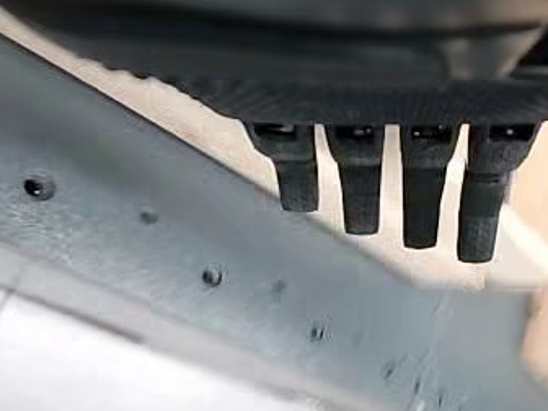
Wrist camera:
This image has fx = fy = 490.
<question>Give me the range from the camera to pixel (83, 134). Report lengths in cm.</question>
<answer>24.1 centimeters</answer>
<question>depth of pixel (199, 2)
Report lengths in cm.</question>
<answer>5.8 centimeters</answer>
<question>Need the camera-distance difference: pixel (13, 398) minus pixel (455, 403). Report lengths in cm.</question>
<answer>15.1 centimeters</answer>
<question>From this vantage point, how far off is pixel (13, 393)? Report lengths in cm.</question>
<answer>58.1 centimeters</answer>
